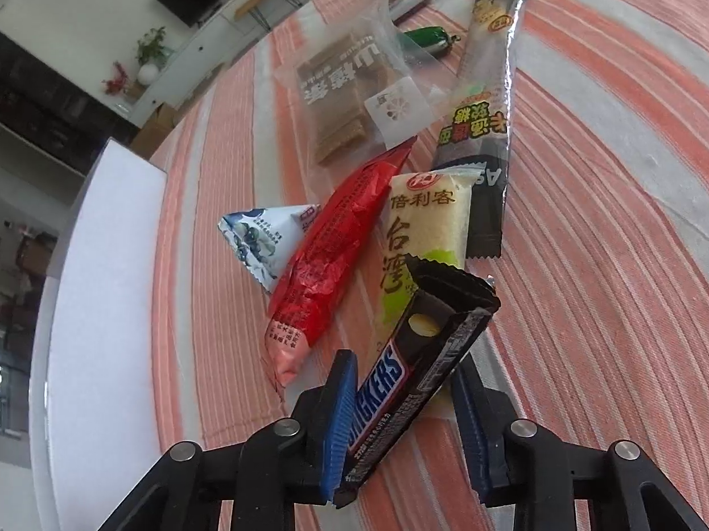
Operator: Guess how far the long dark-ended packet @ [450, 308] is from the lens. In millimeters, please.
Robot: approximately 94 millimeters
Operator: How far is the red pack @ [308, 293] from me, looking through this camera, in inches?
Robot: approximately 5.7 inches
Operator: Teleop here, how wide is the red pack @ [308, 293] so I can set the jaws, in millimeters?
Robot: approximately 25 millimeters
